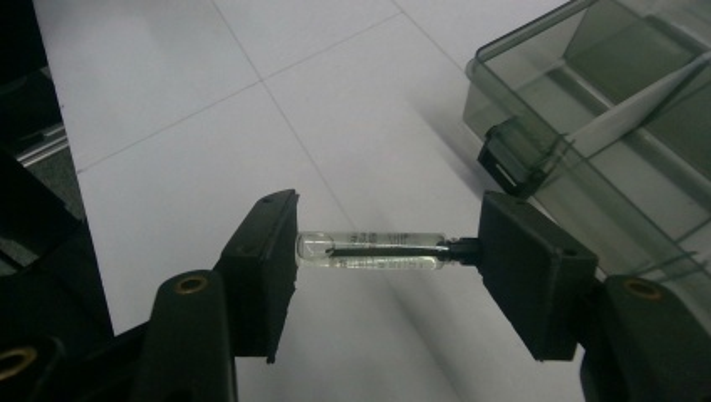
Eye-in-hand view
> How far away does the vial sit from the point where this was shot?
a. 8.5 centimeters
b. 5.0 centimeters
a
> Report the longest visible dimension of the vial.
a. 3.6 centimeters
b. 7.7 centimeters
a
